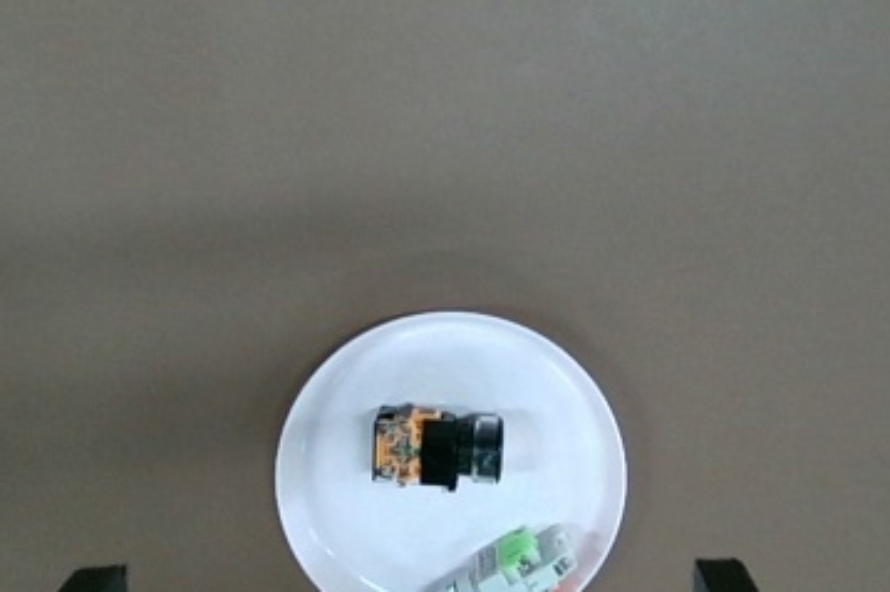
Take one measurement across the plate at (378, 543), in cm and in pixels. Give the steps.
Physical size ≈ 18.5 cm
Edge pixels: (276, 479), (625, 479)
Apparent size = 625 - 276 = 349 px
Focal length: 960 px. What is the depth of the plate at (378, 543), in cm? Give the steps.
Depth = focal length · physical size / apparent size = 960 · 18.5 / 349 = 50.9 cm
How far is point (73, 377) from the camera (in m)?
0.508
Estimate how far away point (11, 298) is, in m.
0.502
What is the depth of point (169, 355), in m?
0.507
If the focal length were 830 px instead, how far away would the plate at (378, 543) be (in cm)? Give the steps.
Depth = focal length · physical size / apparent size = 830 · 18.5 / 349 = 44.0 cm
